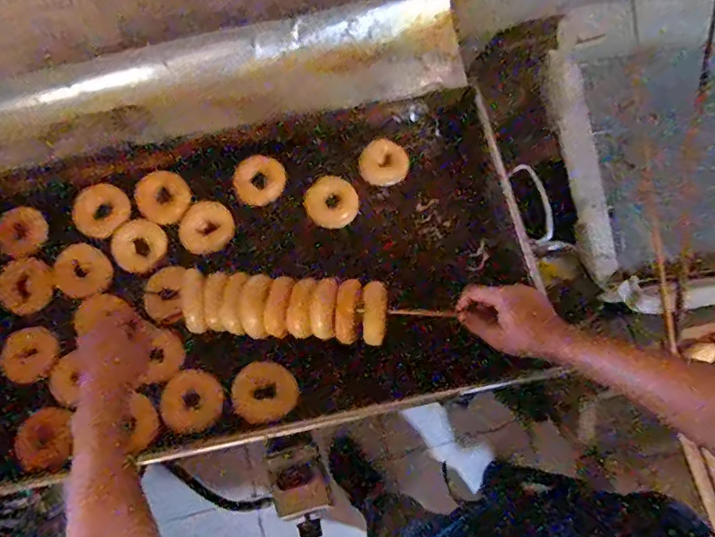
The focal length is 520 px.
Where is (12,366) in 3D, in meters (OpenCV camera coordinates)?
(-0.512, 0.145, 0.751)

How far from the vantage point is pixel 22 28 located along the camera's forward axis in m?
0.731

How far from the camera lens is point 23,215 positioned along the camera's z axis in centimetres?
82.5

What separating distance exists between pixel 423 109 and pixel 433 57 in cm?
8.4

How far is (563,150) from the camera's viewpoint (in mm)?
870

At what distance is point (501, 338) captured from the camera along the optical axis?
2.246 ft

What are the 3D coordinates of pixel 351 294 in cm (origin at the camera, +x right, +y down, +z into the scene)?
(-0.9, 3.7, 73.2)

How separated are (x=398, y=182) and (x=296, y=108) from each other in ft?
0.700

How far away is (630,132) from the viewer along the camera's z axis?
964 mm

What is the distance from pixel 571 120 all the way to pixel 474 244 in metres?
0.248

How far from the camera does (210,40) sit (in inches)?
32.11

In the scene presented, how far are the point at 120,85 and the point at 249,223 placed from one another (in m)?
0.294

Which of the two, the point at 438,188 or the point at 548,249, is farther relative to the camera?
the point at 438,188

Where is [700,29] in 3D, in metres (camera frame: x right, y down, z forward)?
(0.554, -0.387, 0.878)

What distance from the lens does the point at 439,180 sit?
0.873 metres

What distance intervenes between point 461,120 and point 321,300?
364 millimetres

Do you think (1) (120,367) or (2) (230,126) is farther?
(2) (230,126)

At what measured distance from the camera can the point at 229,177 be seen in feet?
2.914

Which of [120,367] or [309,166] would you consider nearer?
[120,367]

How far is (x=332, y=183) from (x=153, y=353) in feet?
1.321

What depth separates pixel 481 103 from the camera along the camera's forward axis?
2.773 feet
